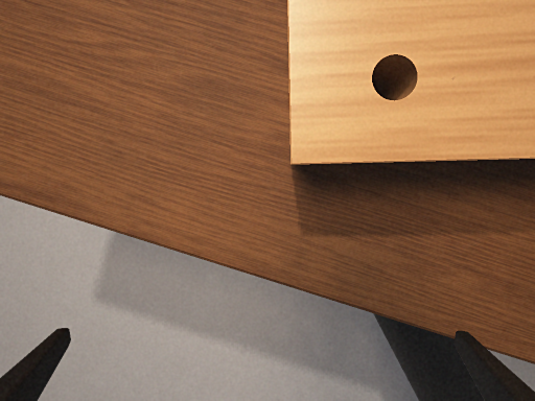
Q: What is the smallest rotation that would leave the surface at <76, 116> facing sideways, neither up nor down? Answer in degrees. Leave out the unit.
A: 90
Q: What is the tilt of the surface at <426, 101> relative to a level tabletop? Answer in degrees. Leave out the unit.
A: 0
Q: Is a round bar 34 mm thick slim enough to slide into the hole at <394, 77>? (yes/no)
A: no
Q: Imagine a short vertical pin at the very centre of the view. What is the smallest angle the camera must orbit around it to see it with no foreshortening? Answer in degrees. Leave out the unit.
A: 83
